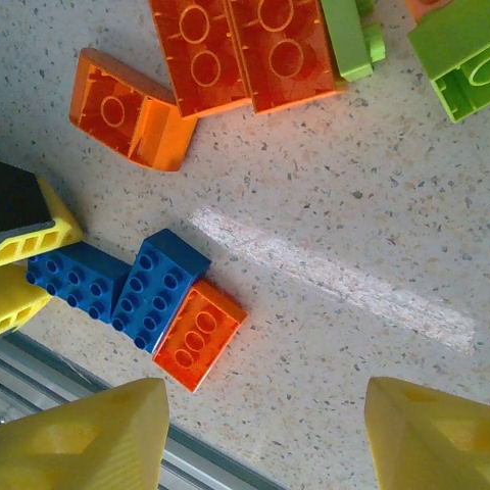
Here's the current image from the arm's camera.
What vertical direction in the picture is the orange lego near <118, 106> from the smaller blue brick near <80, 275>, up or down?
a: up
b: down
a: up
Is the orange lego near <118, 106> to the left of the fingers?
a: Yes
b: No
a: Yes
Looking at this photo, which direction (right or left) should the gripper shift to line up with the smaller blue brick near <80, 275>?
a: left
b: right
a: left
Does forward motion of 70 millimeters put the gripper's fingertips on the near side of the point level with the orange lego near <118, 106>?
a: Yes
b: No
a: Yes
